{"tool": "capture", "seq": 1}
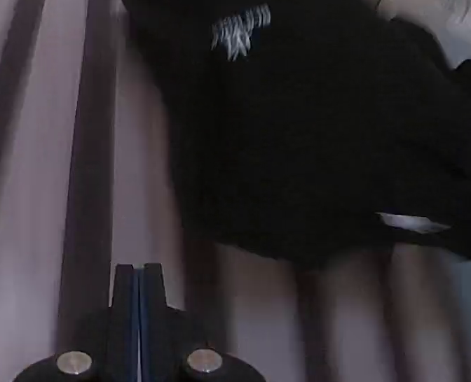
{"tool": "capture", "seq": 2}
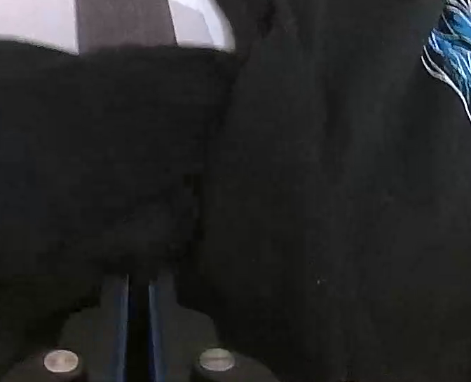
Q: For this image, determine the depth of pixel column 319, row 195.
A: 0.139 meters
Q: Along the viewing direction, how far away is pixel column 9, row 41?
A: 0.118 meters
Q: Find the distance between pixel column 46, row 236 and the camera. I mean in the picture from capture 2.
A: 0.104 meters
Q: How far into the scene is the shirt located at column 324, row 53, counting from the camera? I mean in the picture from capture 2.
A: 0.165 meters
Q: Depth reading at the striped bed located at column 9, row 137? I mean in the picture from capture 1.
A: 0.388 meters
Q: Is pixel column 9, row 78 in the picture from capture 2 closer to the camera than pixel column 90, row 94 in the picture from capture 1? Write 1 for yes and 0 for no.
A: 1
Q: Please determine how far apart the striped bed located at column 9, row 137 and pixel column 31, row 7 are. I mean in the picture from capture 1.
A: 0.260 meters
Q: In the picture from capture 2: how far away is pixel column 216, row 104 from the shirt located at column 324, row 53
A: 0.058 meters
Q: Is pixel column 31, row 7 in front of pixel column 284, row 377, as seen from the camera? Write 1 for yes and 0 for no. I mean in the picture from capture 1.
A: 0
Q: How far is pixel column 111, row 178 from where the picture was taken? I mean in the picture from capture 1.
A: 0.405 meters
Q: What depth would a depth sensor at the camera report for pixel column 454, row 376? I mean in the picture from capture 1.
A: 0.409 meters
